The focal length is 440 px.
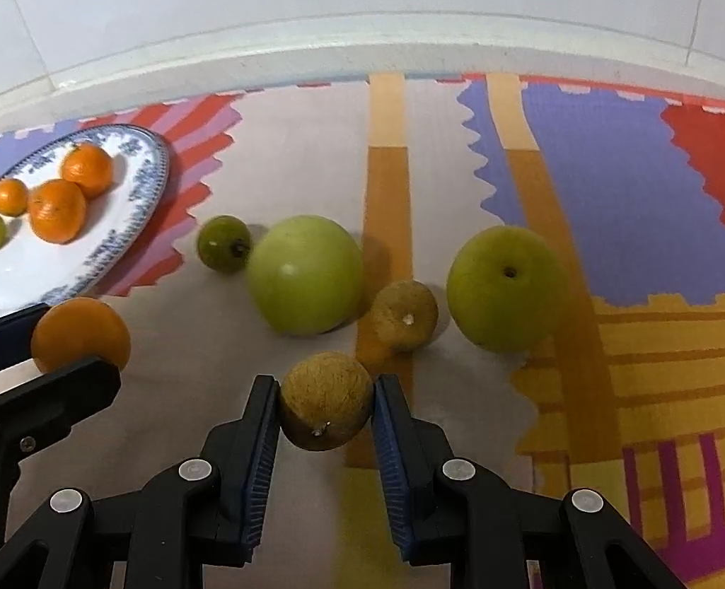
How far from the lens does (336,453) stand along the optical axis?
158mm

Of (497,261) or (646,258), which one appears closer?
(497,261)

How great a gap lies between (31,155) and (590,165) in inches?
17.77

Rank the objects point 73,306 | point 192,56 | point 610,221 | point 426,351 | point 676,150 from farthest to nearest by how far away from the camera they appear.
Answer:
point 192,56 > point 676,150 > point 610,221 > point 426,351 > point 73,306

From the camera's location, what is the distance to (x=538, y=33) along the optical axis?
0.874 feet

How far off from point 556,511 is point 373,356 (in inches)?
4.49

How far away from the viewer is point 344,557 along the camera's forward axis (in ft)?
0.439

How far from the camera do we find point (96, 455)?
0.157 meters

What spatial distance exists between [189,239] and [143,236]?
3.3 centimetres

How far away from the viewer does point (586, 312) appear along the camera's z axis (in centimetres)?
18.6

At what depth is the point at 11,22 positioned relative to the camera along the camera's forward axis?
0.245 metres

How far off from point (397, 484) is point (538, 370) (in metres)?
0.109

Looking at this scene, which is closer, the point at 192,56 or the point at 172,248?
the point at 172,248

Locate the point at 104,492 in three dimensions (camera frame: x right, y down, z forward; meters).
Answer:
(-0.106, 0.086, 0.147)

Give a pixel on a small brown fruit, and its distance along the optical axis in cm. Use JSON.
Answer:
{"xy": [325, 398], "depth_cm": 10.9}

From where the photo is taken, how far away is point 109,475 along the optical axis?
151 millimetres

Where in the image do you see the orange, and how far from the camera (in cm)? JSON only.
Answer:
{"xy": [79, 332], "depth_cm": 12.1}

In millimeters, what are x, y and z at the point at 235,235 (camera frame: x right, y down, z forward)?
(-61, -28, 201)

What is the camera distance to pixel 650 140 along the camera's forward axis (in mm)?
258
